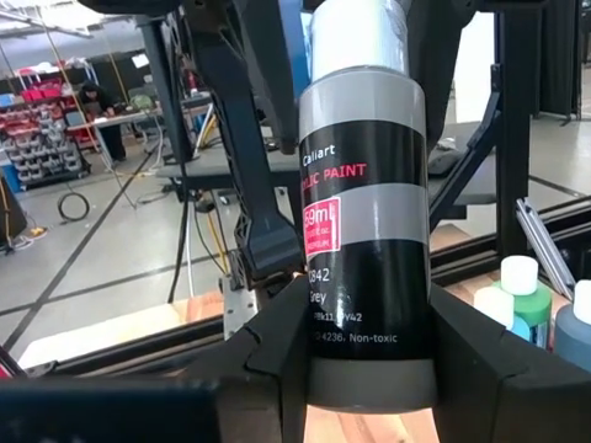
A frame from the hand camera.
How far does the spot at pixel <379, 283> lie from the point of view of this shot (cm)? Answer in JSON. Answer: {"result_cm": 8}
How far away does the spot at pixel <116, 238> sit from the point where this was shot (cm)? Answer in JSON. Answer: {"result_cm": 353}
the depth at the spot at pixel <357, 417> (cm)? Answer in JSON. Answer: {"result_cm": 41}
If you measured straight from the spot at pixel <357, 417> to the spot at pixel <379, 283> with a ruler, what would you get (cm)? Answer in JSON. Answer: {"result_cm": 38}
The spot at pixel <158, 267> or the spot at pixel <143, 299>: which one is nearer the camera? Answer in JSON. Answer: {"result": "spot at pixel <143, 299>"}
